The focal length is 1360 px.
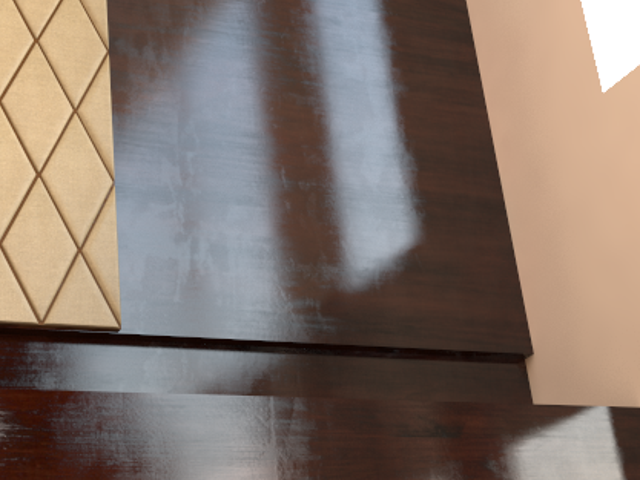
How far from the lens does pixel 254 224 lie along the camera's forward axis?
5489 mm

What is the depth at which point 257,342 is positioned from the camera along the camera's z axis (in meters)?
5.32

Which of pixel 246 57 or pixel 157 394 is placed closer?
pixel 157 394

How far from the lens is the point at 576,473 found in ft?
16.3

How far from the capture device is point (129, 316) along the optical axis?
16.7 feet

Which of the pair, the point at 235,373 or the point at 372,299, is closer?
the point at 235,373

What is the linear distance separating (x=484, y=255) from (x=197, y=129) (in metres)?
1.39

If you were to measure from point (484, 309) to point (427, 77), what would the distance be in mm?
1134

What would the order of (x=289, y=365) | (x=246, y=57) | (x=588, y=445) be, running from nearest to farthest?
(x=588, y=445) → (x=289, y=365) → (x=246, y=57)

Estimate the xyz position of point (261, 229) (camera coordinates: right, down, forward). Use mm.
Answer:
(-234, -45, 5499)

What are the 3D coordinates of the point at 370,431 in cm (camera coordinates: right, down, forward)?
(17, 64, 466)

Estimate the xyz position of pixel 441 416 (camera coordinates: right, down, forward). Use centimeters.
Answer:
(42, 61, 481)

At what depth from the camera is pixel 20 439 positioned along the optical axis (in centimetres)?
410

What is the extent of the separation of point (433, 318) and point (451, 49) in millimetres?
1407

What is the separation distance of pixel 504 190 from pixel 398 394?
1159 mm

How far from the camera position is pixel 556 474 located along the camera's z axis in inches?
195

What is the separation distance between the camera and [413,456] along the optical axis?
4.70 metres

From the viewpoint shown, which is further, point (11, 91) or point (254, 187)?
point (254, 187)

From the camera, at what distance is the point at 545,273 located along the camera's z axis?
5845mm

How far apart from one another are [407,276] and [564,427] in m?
1.02

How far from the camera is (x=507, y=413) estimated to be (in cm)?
495

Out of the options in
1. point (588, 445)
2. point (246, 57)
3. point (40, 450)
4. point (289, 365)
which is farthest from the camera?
point (246, 57)

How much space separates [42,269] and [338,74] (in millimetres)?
1724
